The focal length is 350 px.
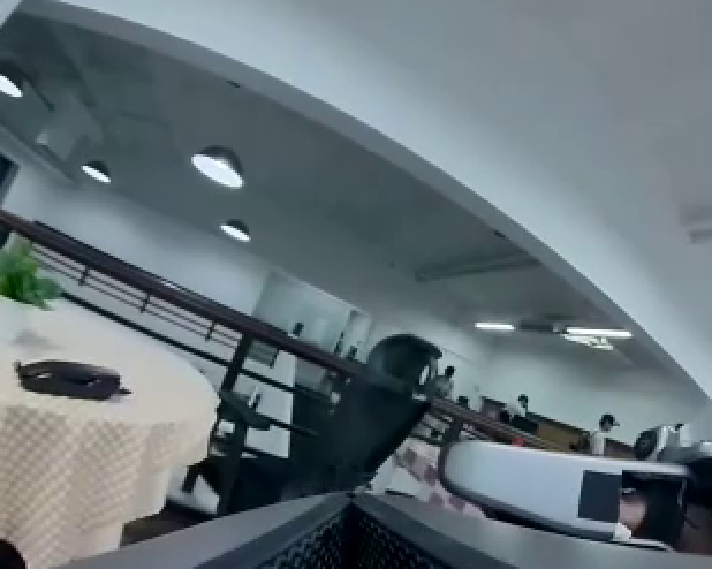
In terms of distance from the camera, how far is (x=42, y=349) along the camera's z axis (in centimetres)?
62.4

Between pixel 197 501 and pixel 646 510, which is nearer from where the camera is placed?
pixel 646 510

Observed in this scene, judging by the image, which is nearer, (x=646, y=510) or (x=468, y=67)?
(x=646, y=510)

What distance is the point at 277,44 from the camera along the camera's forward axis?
5.514 feet

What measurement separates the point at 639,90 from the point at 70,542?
12.080 ft

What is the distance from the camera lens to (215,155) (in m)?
3.012

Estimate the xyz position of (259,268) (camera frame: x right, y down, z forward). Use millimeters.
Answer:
(-2010, -352, 7078)

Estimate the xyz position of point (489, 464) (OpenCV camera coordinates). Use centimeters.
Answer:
(5.7, 7.5, 12.9)

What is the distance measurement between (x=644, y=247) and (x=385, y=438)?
2892 mm

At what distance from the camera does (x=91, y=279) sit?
622.8 cm

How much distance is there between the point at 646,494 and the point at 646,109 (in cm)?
325.2

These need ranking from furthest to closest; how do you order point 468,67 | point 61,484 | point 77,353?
point 468,67, point 77,353, point 61,484

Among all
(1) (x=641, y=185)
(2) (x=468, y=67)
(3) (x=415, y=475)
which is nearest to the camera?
(3) (x=415, y=475)

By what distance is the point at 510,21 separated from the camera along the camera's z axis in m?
1.945

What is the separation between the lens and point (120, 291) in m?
6.525

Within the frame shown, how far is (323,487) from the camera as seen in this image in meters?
0.948

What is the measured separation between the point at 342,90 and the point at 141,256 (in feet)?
19.957

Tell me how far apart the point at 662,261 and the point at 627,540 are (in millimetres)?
3678

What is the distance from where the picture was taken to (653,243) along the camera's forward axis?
254.0 centimetres

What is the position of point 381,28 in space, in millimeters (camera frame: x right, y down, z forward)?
(157, -1558, 1882)

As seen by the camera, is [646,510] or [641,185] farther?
[641,185]

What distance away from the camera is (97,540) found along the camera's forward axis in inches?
19.30

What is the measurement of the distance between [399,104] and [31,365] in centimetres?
198.9
